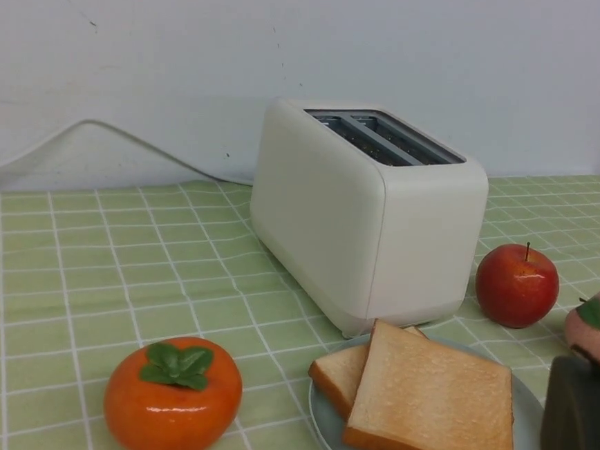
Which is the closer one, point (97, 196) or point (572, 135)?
point (97, 196)

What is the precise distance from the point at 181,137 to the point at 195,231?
0.161 m

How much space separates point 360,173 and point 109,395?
232mm

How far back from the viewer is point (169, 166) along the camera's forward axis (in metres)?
0.803

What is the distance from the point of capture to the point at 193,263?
62.3 cm

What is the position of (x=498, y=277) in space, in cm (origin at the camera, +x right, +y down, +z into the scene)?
(18.8, 5.0, 57.6)

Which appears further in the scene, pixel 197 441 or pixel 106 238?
pixel 106 238

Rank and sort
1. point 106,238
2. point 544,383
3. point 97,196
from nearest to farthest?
1. point 544,383
2. point 106,238
3. point 97,196

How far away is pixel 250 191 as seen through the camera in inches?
31.78

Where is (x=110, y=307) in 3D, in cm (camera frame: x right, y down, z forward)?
(-15.7, 6.9, 53.8)

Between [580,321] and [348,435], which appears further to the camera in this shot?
[580,321]

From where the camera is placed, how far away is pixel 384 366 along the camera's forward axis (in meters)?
0.444

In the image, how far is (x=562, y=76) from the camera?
99.4 centimetres

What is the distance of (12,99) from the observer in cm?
69.7

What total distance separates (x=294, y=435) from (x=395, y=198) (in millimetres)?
185

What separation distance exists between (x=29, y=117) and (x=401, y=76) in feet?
1.544

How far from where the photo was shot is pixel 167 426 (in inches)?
14.54

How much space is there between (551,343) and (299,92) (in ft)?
1.464

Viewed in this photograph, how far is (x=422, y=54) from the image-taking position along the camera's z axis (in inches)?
34.19

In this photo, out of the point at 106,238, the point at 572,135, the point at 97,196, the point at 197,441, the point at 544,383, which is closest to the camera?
the point at 197,441

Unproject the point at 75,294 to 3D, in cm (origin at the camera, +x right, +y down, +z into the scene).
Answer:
(-18.9, 5.9, 54.8)

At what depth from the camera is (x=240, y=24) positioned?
29.53 inches

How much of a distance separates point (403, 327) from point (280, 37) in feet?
1.356
